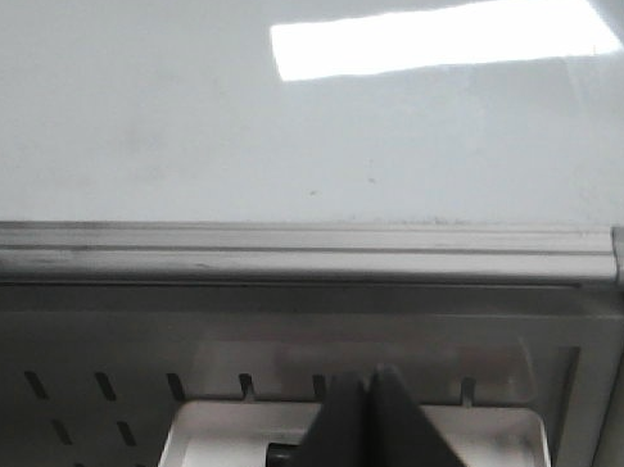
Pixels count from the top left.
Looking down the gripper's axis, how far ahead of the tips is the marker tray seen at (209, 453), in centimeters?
About 18.6 centimeters
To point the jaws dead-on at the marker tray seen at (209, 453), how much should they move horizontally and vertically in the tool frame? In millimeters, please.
Left: 85 millimeters and down: 156 millimeters
